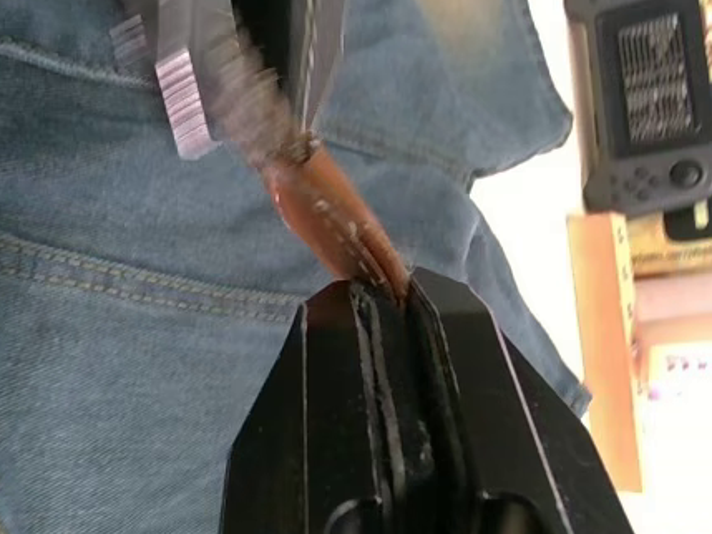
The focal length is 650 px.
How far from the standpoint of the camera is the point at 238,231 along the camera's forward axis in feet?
0.79

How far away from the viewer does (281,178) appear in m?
0.09

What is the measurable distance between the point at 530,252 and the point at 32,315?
366 mm

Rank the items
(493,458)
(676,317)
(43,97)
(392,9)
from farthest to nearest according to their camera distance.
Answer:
(676,317) > (392,9) > (43,97) > (493,458)

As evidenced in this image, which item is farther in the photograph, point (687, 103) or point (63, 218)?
point (687, 103)

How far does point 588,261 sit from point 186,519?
0.40 m

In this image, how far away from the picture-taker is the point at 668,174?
54.3cm

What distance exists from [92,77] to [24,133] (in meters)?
0.03

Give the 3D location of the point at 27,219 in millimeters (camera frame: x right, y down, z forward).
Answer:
(-91, -13, 179)

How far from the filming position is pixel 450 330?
0.238 feet

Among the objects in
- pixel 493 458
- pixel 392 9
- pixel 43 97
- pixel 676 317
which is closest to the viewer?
pixel 493 458

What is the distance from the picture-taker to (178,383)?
0.22 meters

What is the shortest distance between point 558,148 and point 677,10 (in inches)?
6.45

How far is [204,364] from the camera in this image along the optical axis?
0.23 metres

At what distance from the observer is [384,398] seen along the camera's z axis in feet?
0.22

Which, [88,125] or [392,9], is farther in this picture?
[392,9]

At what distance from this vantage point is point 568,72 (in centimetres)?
58.5

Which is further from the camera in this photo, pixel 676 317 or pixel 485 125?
pixel 676 317

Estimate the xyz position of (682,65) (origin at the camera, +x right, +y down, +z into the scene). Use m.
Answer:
(0.272, -0.168, 0.550)

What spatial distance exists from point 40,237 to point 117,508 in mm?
84

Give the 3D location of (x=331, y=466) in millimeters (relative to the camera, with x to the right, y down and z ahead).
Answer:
(-2, 18, 59)

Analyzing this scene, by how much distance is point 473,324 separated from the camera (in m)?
0.07

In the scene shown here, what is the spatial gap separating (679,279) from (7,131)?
555 millimetres
